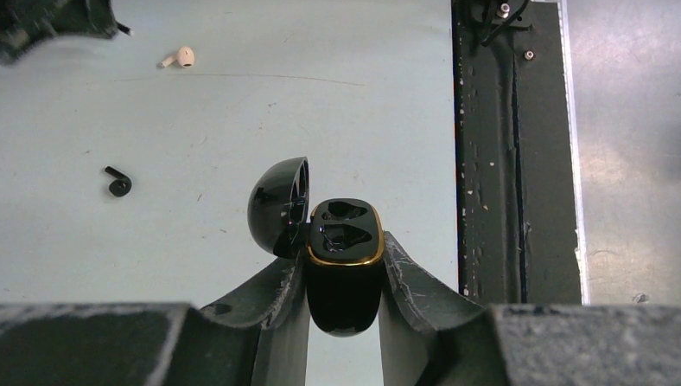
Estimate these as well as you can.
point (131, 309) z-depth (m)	0.034
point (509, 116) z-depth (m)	0.379
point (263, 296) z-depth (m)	0.084
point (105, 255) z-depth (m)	0.324
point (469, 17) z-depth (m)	0.394
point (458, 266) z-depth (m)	0.350
